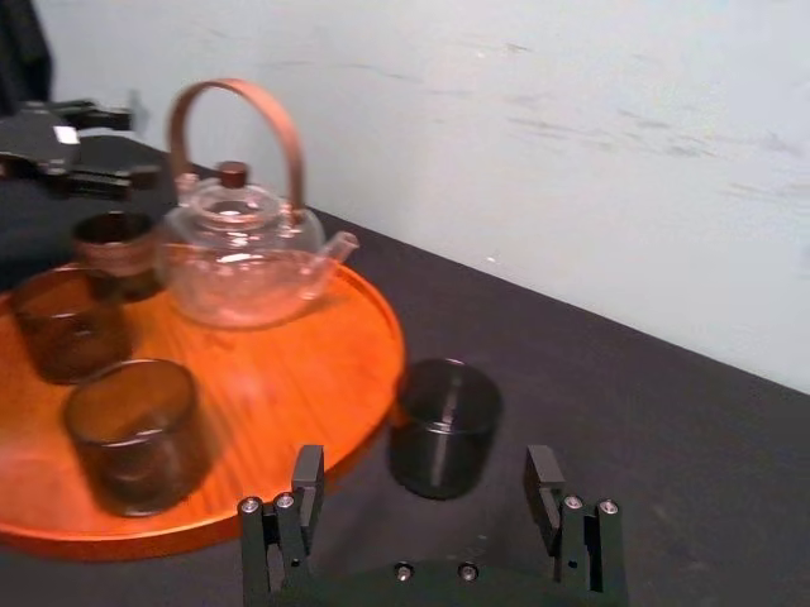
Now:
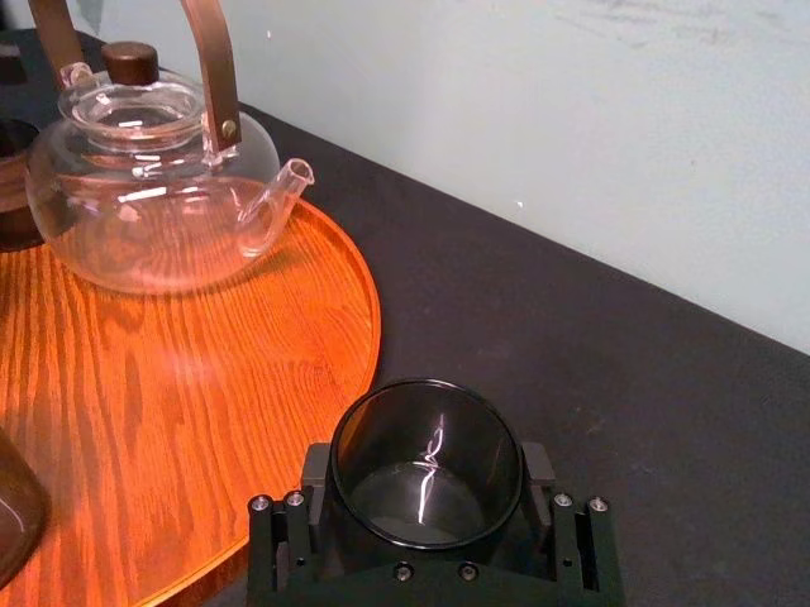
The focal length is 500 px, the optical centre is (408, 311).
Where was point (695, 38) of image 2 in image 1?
[595, 147]
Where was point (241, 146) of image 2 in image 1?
[304, 225]
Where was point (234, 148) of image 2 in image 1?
[300, 226]
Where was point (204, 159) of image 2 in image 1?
[279, 234]
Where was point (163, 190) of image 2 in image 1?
[248, 255]
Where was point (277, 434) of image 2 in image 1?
[340, 410]
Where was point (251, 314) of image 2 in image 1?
[307, 339]
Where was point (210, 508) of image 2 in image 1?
hidden
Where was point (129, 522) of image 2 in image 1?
[256, 461]
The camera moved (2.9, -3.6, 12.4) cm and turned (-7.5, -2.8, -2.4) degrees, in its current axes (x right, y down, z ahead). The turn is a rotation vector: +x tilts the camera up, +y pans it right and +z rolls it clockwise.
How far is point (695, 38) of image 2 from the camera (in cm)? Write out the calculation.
Match in image 1: (595, 147)
Lens distortion: small
Corrected for the turn = (595, 147) rotated by (7.5, 2.8, 2.4) degrees = (643, 76)
Disparity in x = 643 - 695 = -52 px
Pixels from centre = 643 - 408 = 235 px
Depth = (focal length * move right - pixels from centre * move ahead) / disparity = (500 * 2.9 - 235 * 12.4) / (-52) = (1450 - 2914) / (-52) = -1464 / (-52) = 28.2 cm
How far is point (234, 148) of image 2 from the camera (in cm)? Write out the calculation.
Match in image 1: (300, 226)
Lens distortion: small
Corrected for the turn = (300, 226) rotated by (7.5, 2.8, 2.4) degrees = (327, 154)
Disparity in x = 327 - 234 = 93 px
Pixels from centre = 327 - 408 = -81 px
Depth = (focal length * move right - pixels from centre * move ahead) / disparity = (500 * 2.9 - (-81) * 12.4) / 93 = (1450 - (-1004.4)) / 93 = 2454.4 / 93 = 26.4 cm
